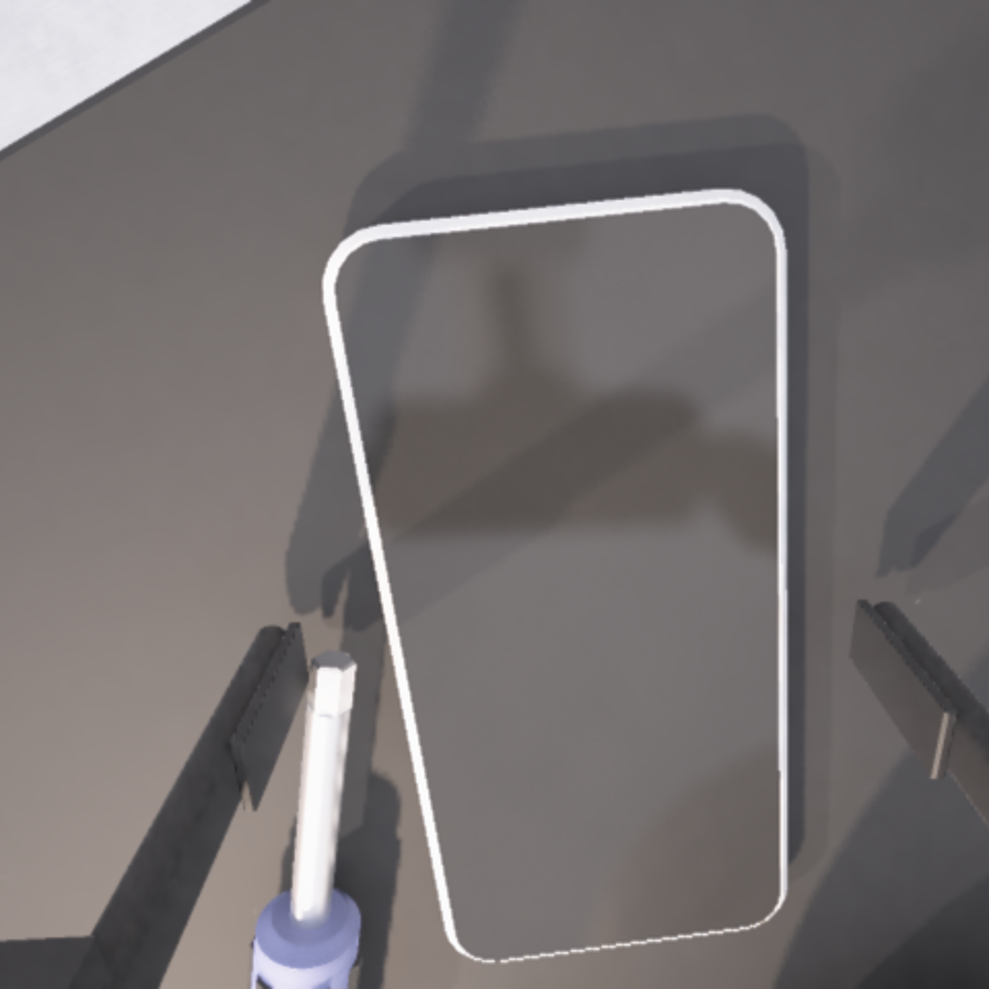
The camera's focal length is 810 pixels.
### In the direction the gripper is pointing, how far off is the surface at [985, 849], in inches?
0.3

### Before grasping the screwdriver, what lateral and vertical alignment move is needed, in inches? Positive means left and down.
[+2.2, +2.3]

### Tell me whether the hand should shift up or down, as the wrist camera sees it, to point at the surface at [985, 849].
down

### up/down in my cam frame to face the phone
up

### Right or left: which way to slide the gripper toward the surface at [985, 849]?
right

